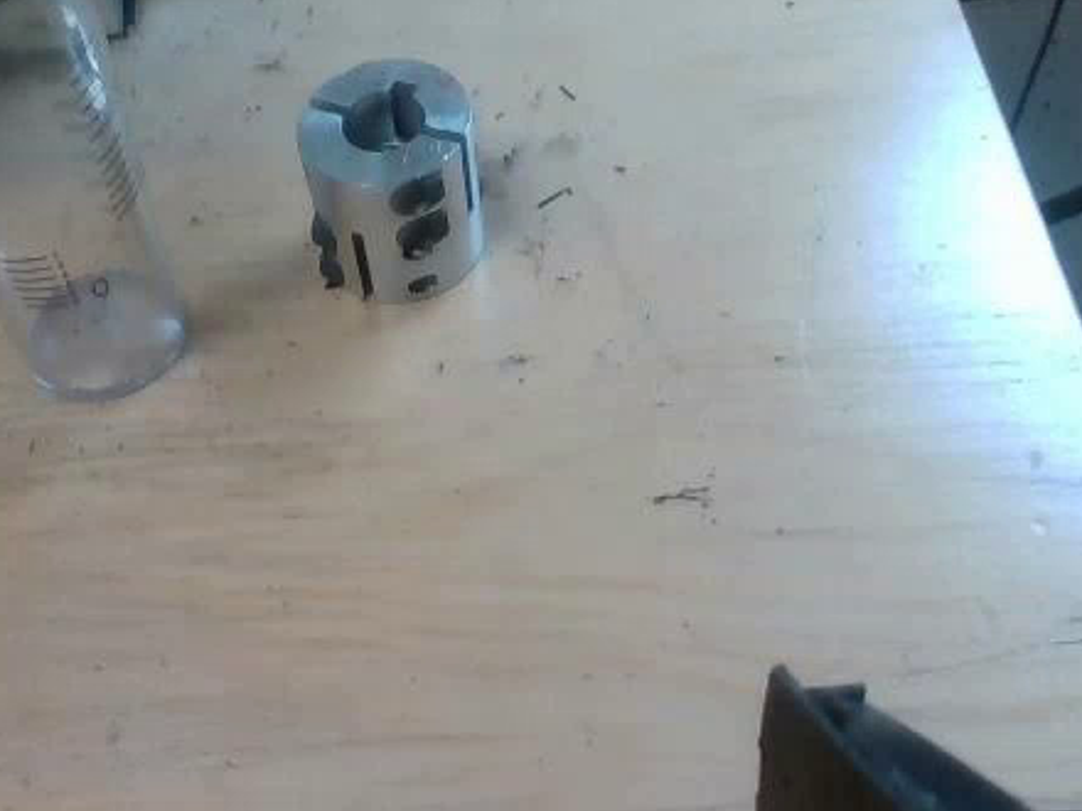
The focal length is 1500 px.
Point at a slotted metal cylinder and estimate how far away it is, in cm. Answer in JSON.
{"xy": [392, 180], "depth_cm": 33.0}
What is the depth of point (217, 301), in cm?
37.3
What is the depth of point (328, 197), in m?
0.339
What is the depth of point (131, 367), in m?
0.353
